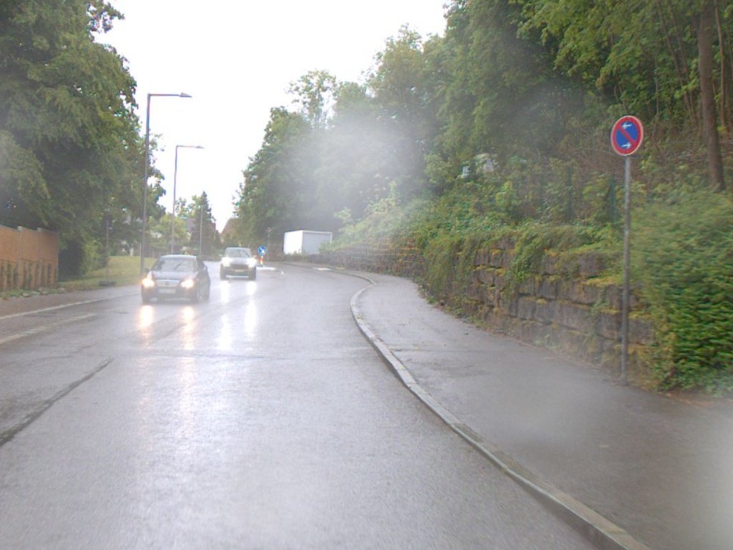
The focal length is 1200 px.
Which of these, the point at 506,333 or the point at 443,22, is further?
the point at 443,22

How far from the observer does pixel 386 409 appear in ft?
39.8

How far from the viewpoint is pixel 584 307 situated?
17089 millimetres

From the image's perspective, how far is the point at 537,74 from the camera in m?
57.1

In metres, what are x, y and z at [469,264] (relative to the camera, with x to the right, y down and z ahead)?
(2.43, -0.25, 28.88)

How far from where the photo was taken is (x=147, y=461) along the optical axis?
8.73m

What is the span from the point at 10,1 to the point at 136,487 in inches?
1246

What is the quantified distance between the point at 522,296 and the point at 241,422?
39.2 feet

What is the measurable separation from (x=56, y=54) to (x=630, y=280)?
27.7 metres

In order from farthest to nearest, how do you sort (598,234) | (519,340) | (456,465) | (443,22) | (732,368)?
1. (443,22)
2. (519,340)
3. (598,234)
4. (732,368)
5. (456,465)

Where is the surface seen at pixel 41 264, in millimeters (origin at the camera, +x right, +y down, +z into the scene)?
(-10323, -289, 37279)

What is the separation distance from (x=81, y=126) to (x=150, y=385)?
79.9 ft

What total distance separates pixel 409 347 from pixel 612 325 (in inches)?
153

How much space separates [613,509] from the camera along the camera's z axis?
7220 mm

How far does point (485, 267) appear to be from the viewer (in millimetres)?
26183

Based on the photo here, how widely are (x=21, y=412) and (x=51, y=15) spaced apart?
2819 centimetres

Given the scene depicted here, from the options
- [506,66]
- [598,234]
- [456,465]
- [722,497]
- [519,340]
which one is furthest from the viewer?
[506,66]

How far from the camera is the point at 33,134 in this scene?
36.2 m

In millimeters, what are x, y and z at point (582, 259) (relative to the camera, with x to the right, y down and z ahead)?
(3138, -217, 17946)

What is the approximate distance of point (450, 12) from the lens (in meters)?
58.7

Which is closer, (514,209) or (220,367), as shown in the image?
(220,367)

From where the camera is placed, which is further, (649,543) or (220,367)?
(220,367)

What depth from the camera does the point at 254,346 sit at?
19.2 meters
